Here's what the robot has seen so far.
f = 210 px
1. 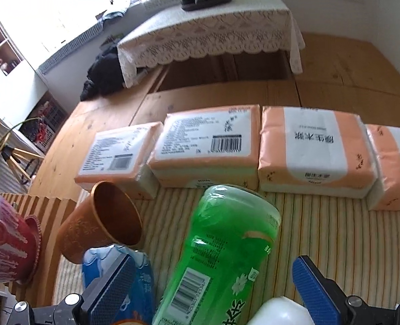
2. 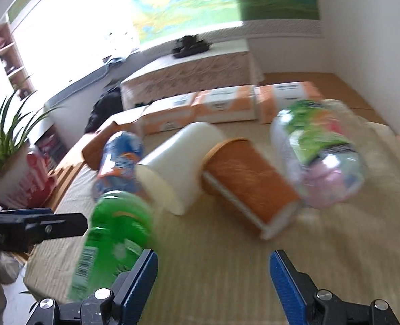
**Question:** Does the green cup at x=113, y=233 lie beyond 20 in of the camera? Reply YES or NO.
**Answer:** NO

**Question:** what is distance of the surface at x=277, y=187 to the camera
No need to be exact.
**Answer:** 6 in

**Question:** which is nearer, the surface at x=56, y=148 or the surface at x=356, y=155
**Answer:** the surface at x=356, y=155

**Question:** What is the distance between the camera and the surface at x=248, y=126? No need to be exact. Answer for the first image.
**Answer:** 8 in

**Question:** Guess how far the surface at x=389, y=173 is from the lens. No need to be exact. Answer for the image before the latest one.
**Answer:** 5 in

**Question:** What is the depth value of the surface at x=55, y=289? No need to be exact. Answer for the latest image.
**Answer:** 7 in

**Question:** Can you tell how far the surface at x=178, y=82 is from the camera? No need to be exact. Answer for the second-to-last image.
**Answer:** 44 in

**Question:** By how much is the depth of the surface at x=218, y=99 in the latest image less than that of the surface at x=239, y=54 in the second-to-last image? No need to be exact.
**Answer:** 18 in

